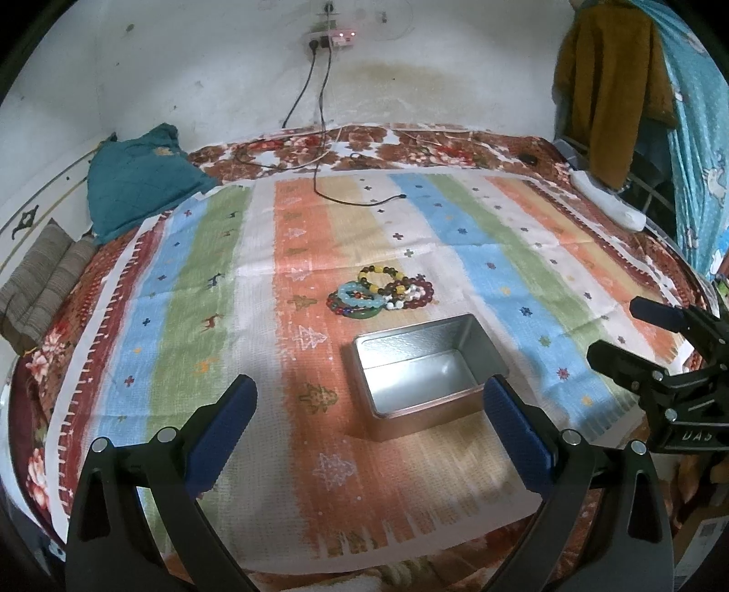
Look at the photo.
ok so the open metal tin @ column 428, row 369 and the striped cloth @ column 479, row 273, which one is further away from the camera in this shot striped cloth
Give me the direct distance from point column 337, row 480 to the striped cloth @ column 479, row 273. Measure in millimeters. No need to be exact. 382
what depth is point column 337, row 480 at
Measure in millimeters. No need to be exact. 222
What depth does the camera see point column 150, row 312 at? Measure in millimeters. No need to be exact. 358
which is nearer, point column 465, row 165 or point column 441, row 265 point column 441, row 265
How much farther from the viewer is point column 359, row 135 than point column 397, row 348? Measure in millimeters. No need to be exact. 599
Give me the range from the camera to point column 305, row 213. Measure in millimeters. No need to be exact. 571
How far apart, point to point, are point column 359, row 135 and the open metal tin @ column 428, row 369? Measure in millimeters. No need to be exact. 914
